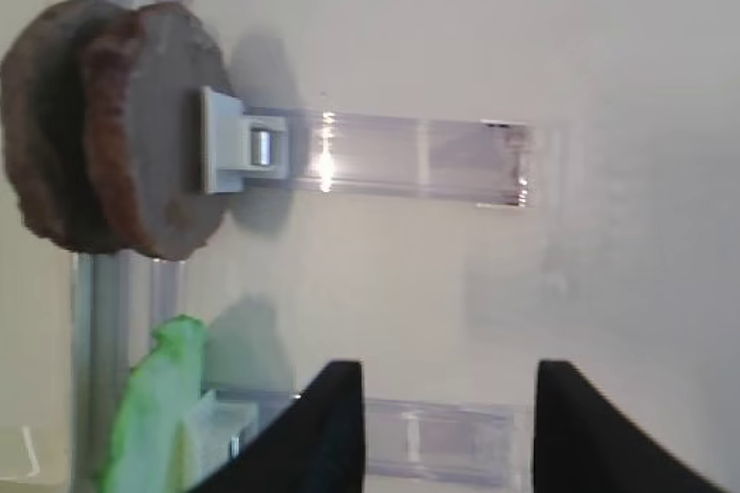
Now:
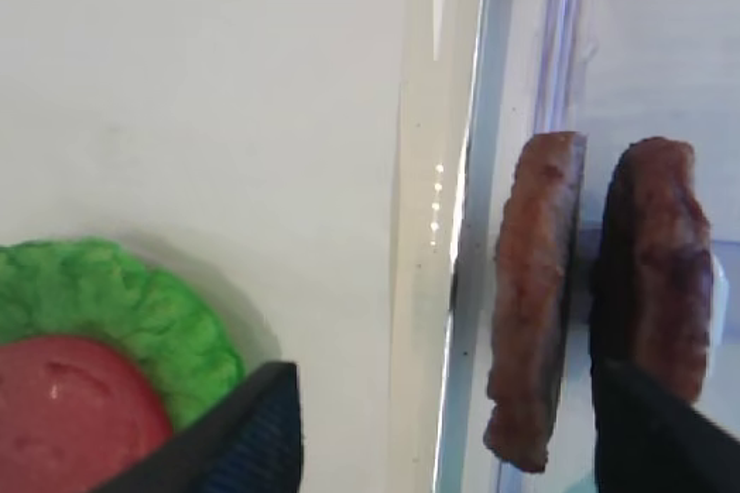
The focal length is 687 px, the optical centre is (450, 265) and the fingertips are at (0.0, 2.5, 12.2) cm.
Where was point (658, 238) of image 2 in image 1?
[91, 47]
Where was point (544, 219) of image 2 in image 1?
[23, 44]
